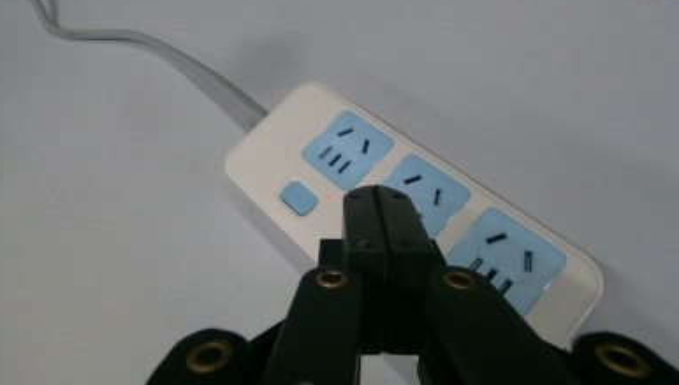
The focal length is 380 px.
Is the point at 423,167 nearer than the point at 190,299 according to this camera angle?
Yes

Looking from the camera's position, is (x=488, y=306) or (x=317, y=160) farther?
(x=317, y=160)

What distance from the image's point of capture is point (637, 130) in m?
0.184

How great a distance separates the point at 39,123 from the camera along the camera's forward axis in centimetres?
28.9

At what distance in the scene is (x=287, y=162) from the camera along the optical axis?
186 mm

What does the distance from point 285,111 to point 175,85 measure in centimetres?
11.9

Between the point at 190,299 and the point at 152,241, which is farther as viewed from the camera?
the point at 152,241

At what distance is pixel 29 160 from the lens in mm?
274

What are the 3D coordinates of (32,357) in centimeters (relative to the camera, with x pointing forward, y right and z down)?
(20.5, -16.7, 9.0)

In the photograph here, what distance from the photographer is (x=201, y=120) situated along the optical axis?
0.250 meters

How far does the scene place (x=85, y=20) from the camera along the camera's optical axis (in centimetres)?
33.6

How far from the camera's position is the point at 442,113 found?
0.213m

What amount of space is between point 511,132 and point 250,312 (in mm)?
161

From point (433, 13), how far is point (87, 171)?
0.831 feet

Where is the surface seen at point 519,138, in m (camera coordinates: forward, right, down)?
(0.197, 0.093, -0.028)

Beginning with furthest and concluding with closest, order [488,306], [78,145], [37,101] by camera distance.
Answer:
[37,101] > [78,145] > [488,306]

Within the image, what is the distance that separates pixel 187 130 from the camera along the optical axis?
249mm

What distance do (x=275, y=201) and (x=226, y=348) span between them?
0.124 meters

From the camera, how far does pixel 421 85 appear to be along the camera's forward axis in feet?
0.733

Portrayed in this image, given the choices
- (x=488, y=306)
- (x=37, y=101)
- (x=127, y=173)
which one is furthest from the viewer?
(x=37, y=101)

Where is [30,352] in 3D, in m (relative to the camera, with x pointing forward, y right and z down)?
(0.206, -0.169, 0.088)

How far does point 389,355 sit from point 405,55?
6.75 inches

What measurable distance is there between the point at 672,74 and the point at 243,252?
23.6 centimetres
